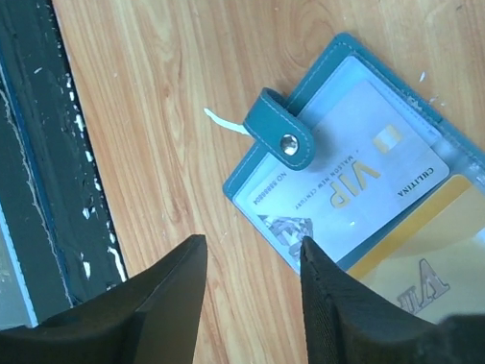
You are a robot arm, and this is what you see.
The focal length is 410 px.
What about the black base rail seen at (6,106), within 0.34 metres of the jaw tips?

yep

Which way is the yellow card seen at (469,270), left or right of the gripper jaws?

right

Say whether the arm needs to shift left or right to align with the pale VIP card seen at (353,169).

right

